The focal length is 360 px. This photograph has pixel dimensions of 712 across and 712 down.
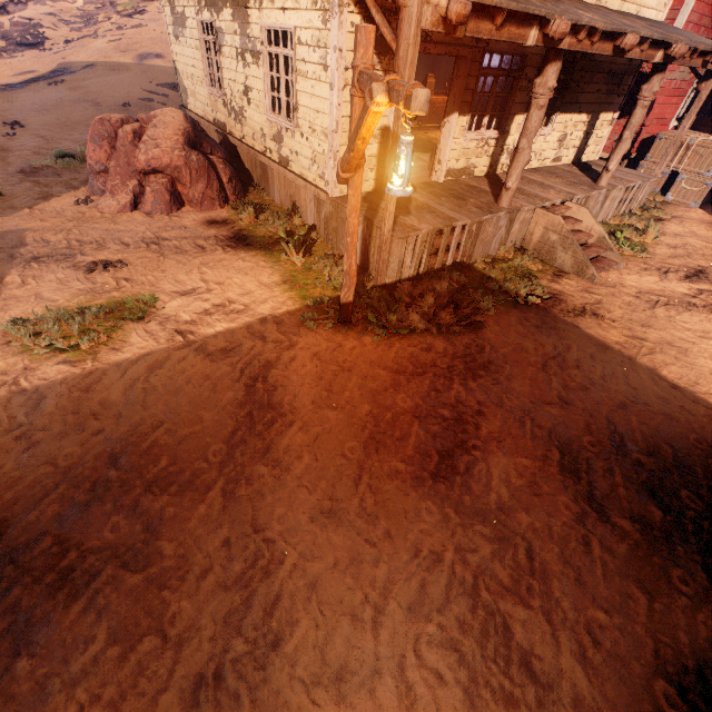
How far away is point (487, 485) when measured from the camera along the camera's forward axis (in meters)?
3.65

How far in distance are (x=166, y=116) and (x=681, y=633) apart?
37.4 feet

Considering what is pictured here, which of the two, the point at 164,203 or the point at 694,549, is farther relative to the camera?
the point at 164,203

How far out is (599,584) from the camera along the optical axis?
303 cm

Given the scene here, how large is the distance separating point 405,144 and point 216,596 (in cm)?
377

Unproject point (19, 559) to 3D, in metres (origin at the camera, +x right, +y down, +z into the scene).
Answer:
(-2.68, 1.61, 2.83)

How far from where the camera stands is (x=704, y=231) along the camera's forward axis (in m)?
10.1

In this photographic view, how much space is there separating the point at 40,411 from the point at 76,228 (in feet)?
16.5

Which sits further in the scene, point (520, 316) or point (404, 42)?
point (520, 316)

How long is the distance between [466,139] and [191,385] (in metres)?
7.64

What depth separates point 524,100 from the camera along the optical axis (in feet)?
26.9

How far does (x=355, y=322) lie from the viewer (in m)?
5.55

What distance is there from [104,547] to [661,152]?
17434mm

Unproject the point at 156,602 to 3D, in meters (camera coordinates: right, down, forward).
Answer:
(-1.51, 1.86, 2.69)

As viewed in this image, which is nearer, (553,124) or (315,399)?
(315,399)

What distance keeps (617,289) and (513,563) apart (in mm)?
6330

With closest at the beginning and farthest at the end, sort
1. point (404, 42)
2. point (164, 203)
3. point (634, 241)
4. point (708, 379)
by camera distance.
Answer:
1. point (404, 42)
2. point (708, 379)
3. point (164, 203)
4. point (634, 241)

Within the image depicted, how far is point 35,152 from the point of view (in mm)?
10547

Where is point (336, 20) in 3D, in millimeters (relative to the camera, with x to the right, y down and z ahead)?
(-283, -4884, 5184)

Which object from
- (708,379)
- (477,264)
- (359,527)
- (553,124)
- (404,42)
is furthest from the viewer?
(553,124)

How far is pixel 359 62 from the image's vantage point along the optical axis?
11.2ft

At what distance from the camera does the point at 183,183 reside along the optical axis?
7953mm

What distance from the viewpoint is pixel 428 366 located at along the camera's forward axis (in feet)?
16.1
